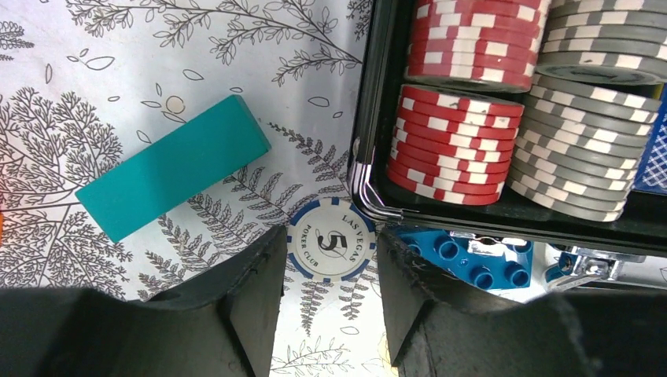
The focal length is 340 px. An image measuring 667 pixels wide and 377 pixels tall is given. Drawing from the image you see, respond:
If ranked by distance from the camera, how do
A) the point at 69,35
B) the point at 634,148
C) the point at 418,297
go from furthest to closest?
1. the point at 69,35
2. the point at 634,148
3. the point at 418,297

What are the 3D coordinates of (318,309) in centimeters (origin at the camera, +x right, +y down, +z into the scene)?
(-0.8, 5.6, 16.2)

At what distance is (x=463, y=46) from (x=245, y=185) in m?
0.099

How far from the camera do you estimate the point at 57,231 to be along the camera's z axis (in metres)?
0.148

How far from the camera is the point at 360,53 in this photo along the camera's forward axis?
0.135 metres

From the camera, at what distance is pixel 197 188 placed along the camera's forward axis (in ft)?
0.434

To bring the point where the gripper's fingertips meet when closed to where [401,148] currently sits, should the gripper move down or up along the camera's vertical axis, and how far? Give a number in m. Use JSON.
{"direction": "up", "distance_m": 0.033}

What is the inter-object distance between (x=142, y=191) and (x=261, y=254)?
0.061 meters

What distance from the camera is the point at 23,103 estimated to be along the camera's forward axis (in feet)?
0.442

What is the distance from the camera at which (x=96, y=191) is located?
0.131 m

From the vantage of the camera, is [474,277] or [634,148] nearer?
[634,148]

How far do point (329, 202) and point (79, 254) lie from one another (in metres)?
0.115

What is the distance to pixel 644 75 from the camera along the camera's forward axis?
0.098m

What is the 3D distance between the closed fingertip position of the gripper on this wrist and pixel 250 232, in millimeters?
36

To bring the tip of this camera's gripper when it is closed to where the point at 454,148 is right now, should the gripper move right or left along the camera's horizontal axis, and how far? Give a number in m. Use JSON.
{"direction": "right", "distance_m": 0.037}

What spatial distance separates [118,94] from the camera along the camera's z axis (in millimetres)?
135

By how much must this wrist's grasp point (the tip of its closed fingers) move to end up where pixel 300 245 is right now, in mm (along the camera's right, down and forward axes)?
(-13, 5, 4)

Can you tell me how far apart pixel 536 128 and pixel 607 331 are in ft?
0.308

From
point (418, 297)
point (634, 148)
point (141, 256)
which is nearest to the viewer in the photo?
point (418, 297)

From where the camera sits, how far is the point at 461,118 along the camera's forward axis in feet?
0.315

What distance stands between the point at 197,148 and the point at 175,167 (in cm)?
1.2

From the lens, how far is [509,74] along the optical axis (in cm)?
9.3

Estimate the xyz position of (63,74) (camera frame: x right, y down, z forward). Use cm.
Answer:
(-10.8, -4.7, 13.3)

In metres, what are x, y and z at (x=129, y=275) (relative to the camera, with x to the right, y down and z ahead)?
(-0.094, 0.038, 0.154)

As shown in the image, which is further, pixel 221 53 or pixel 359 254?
pixel 359 254

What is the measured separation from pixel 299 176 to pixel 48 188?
0.352 feet

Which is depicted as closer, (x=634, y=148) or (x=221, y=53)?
(x=634, y=148)
